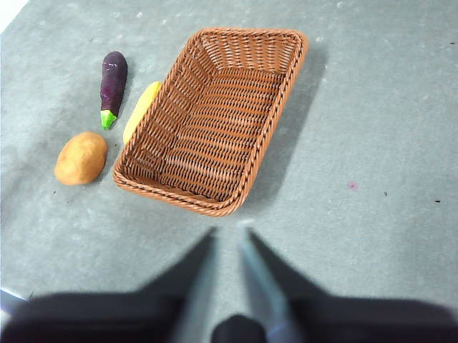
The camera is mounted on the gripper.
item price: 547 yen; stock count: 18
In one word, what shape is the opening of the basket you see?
Rectangular
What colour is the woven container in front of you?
Brown
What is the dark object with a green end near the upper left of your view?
It is an eggplant, probably a toy one.
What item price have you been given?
The item price is 547 yen.
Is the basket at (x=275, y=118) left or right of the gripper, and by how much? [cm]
right: 5.1
